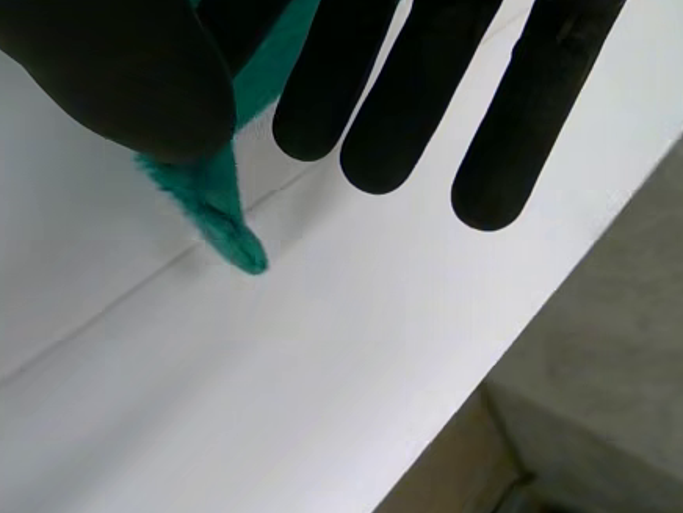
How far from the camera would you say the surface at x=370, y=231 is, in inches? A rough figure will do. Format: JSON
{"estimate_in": 9}
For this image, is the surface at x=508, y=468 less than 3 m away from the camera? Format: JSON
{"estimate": true}
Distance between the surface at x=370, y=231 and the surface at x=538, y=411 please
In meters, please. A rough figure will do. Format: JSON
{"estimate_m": 1.19}
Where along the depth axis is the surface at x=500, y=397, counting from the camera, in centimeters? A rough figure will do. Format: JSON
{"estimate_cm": 137}
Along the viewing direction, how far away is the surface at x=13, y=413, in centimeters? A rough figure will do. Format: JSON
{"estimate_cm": 16}
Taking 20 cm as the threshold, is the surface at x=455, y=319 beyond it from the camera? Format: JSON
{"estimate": true}
